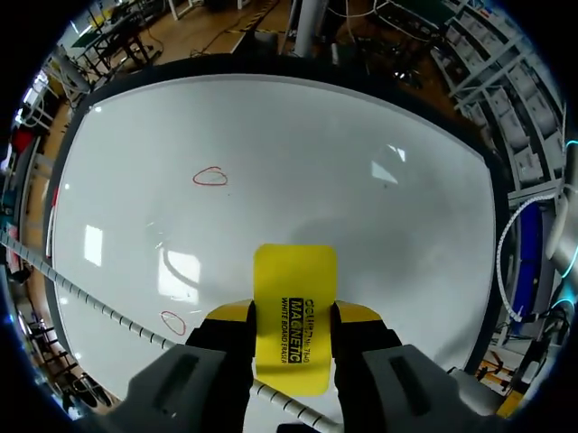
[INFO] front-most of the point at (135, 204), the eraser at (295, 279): The eraser at (295, 279)
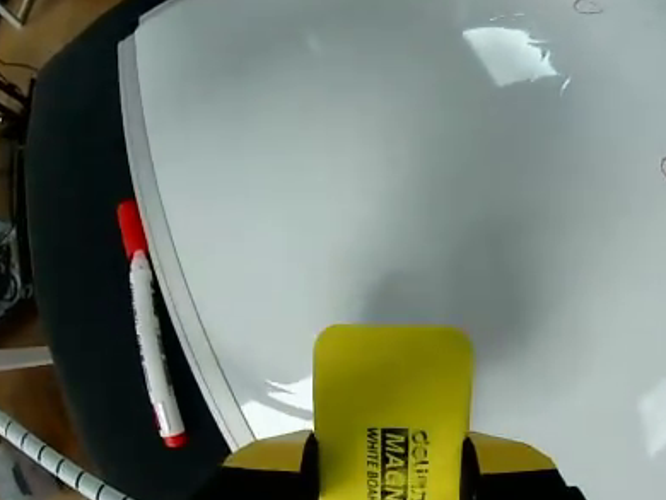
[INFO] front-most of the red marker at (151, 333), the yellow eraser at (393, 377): The yellow eraser
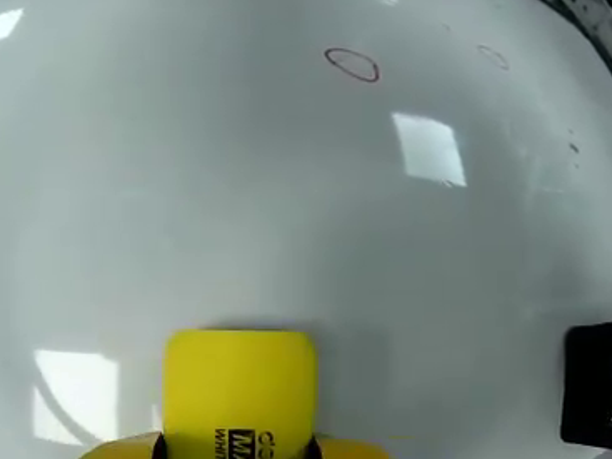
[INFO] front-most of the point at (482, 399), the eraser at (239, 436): The eraser at (239, 436)
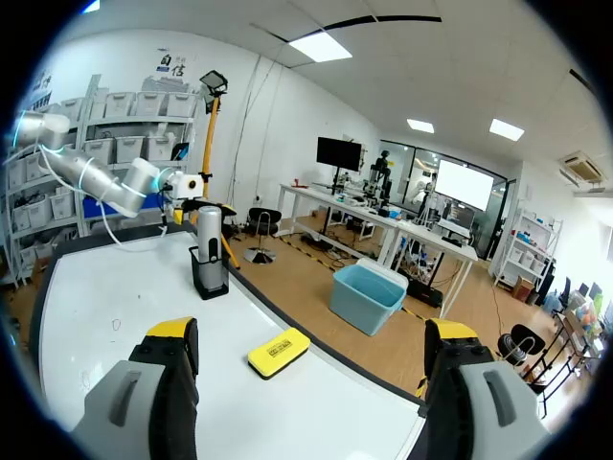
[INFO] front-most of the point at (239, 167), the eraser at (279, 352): The eraser at (279, 352)
